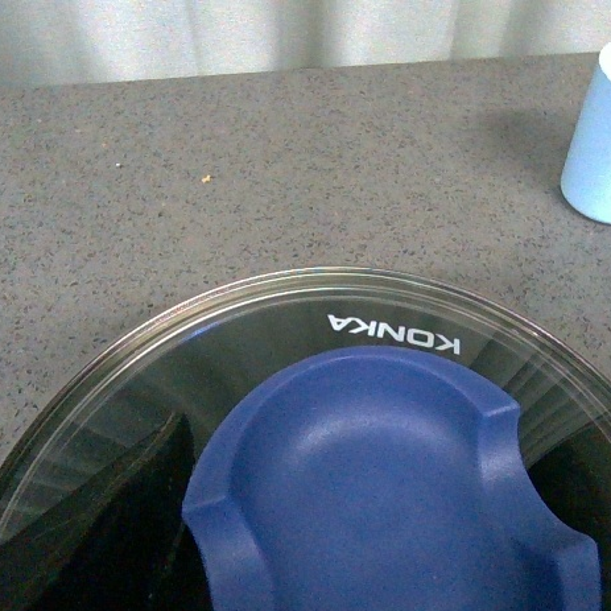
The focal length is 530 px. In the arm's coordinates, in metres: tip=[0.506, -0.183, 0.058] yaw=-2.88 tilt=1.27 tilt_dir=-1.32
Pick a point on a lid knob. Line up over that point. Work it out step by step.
Lid knob: pixel (384, 502)
Spot straight below the gripper: (395, 435)
Offset right in the picture: about -0.005 m
Offset up in the picture: about -0.018 m
Picture right, in the arm's axes = (cos(yaw), sin(yaw)) = (cos(-2.88), sin(-2.88)) = (-0.966, -0.259)
Picture up, in the arm's axes = (-sin(yaw), cos(yaw)) = (0.259, -0.966)
Move = offset right * picture right + offset up * picture up = -0.005 * (-0.966, -0.259) + (-0.018) * (0.259, -0.966) = (0.000, 0.019) m
Target = tip + move = (0.506, -0.183) + (0.000, 0.019) = (0.506, -0.164) m
Length of the move = sqrt(0.000^2 + 0.019^2) = 0.019 m
Already lined up (within 0.02 m)? 0.019 < 0.02, so yes
